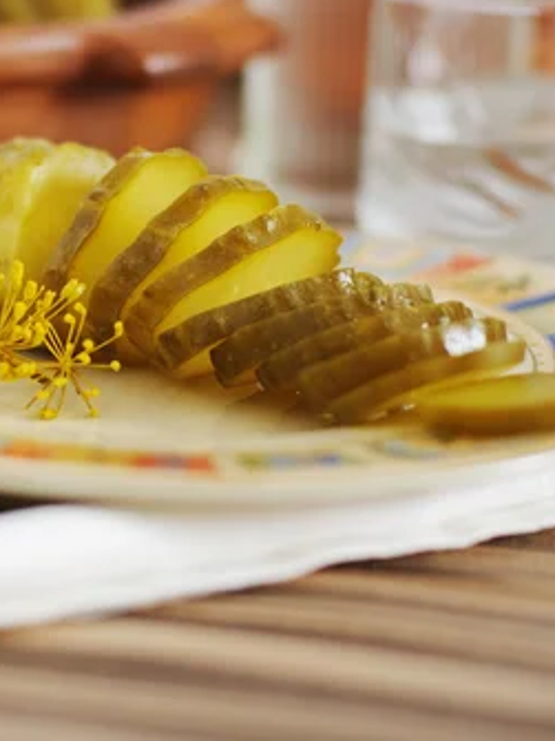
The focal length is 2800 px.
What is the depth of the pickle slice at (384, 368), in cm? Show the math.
Opposite edges: (295, 398), (499, 320)
Actual span ~ 3.5 cm
Span in pixels = sqrt((499 - 295)**2 + (398 - 320)**2) = 218 px
Distance = focal length * actual span / span in pixels = 2800 * 3.5 / 218 = 45.0 cm
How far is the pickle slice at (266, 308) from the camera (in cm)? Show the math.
Opposite edges: (156, 358), (363, 272)
Actual span ~ 3.6 cm
Span in pixels = sqrt((363 - 156)**2 + (358 - 272)**2) = 224 px
Distance = focal length * actual span / span in pixels = 2800 * 3.6 / 224 = 45.0 cm
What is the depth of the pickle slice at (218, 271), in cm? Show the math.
Opposite edges: (123, 337), (338, 234)
Actual span ~ 4.0 cm
Span in pixels = sqrt((338 - 123)**2 + (337 - 234)**2) = 238 px
Distance = focal length * actual span / span in pixels = 2800 * 4.0 / 238 = 47.1 cm
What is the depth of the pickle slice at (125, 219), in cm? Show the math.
Opposite edges: (47, 285), (186, 151)
Actual span ~ 3.3 cm
Span in pixels = sqrt((186 - 47)**2 + (285 - 151)**2) = 193 px
Distance = focal length * actual span / span in pixels = 2800 * 3.3 / 193 = 47.9 cm
